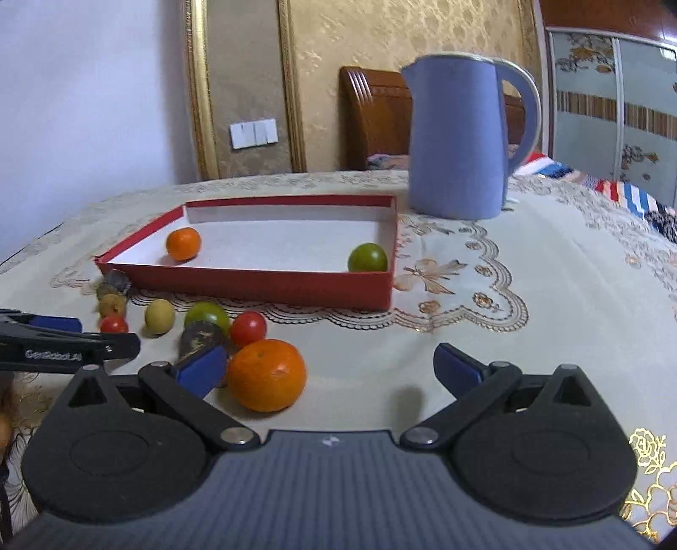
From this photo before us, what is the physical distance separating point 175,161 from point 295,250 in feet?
3.05

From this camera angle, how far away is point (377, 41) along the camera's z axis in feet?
3.96

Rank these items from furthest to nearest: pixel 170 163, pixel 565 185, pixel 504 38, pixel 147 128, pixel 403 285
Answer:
pixel 504 38
pixel 170 163
pixel 147 128
pixel 565 185
pixel 403 285

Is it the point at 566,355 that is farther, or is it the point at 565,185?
the point at 565,185

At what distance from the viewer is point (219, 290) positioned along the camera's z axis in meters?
0.26

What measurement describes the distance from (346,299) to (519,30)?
118.31 inches

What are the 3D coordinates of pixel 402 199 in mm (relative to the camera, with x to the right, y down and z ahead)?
(120, -112, 497)

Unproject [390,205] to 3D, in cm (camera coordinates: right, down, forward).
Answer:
(7.7, -7.8, 38.5)

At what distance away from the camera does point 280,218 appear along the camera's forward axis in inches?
16.74

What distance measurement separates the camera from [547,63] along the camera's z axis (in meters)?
2.21

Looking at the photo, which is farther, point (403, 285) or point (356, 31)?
point (356, 31)

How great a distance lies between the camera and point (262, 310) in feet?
0.83

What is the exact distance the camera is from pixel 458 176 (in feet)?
1.26

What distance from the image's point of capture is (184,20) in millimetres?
741

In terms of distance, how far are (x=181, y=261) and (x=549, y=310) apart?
383 millimetres

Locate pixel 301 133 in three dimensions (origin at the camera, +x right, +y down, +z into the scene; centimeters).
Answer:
(-10.8, -52.0, 114.2)

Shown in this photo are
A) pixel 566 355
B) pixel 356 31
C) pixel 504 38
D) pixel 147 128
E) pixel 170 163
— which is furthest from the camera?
pixel 504 38

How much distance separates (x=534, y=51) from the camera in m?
1.86

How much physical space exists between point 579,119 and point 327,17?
2.95m

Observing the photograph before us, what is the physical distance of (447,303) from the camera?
0.24 meters

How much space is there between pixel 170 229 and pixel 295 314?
0.28 metres

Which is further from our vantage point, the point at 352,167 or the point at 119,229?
the point at 352,167

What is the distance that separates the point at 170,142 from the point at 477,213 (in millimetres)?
1040
